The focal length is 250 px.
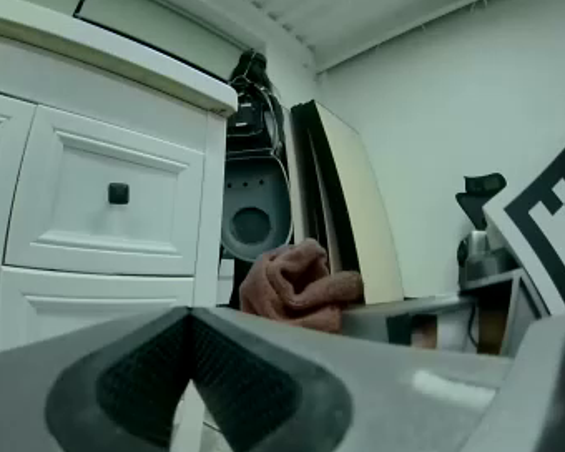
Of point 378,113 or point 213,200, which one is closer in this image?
point 213,200

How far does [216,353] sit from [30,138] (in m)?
0.338

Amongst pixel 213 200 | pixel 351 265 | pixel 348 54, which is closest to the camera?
pixel 213 200

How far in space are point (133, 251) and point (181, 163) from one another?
16.8 cm

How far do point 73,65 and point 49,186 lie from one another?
196 millimetres

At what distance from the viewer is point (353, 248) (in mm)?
1866

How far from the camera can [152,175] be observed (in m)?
0.347

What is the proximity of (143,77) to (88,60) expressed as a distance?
9.4 centimetres

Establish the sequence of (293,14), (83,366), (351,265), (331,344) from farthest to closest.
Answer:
(293,14), (351,265), (331,344), (83,366)

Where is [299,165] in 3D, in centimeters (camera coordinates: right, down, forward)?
(15.4, -48.4, 206.7)

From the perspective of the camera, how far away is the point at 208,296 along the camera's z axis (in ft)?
1.415

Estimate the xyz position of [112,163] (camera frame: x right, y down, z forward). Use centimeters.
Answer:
(-24.0, -8.6, 29.3)

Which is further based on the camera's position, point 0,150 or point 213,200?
point 213,200

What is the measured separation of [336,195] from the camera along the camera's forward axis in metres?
1.927

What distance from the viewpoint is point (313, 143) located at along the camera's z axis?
2.023m

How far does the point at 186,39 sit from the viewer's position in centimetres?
166.8

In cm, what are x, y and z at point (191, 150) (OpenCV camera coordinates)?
(-15.2, -13.2, 40.2)

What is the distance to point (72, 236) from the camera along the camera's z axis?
0.251 metres

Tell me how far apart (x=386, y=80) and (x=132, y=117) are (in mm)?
2845

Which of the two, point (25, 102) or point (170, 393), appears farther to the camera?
point (25, 102)

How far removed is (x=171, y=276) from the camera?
0.374 meters

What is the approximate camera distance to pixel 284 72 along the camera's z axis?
2293 mm

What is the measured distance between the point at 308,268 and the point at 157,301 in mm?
293
